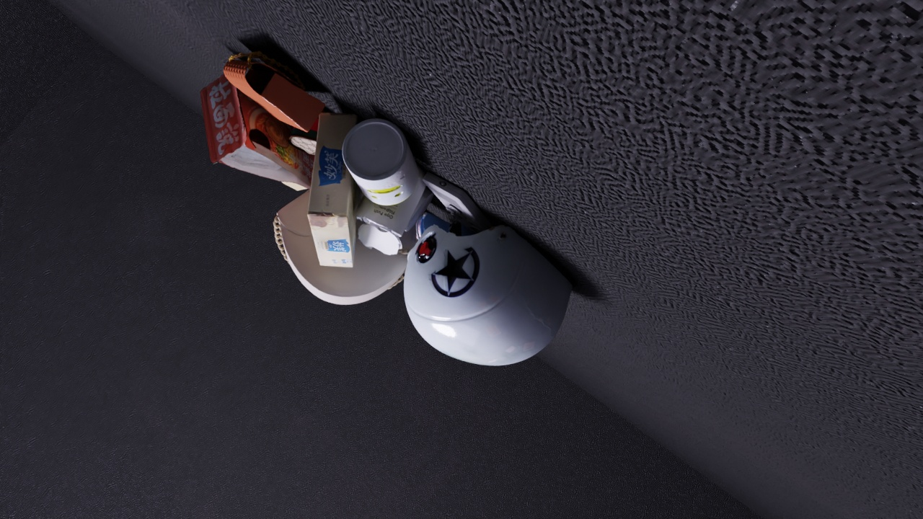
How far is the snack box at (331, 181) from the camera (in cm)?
95.7
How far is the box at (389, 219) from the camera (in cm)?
97.3
